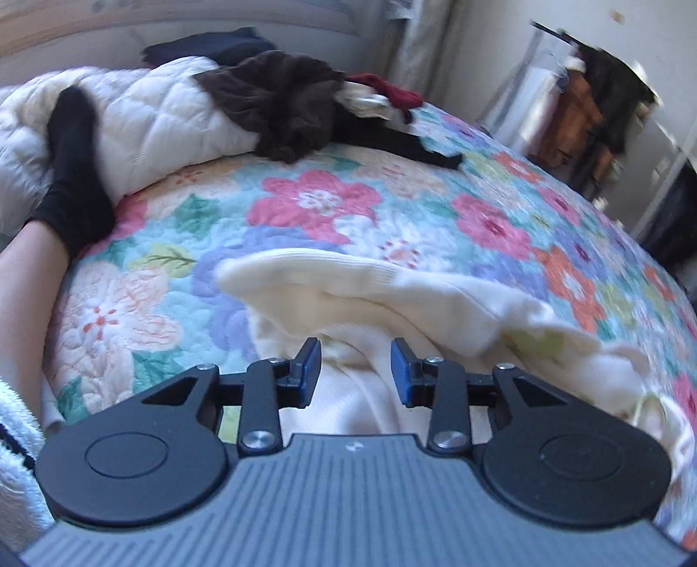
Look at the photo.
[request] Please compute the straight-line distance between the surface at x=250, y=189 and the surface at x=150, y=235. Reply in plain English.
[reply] My estimate is 143 millimeters.
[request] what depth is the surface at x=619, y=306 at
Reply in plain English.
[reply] About 460 millimeters from the camera.
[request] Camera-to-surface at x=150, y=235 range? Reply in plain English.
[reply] 310 millimeters from the camera.
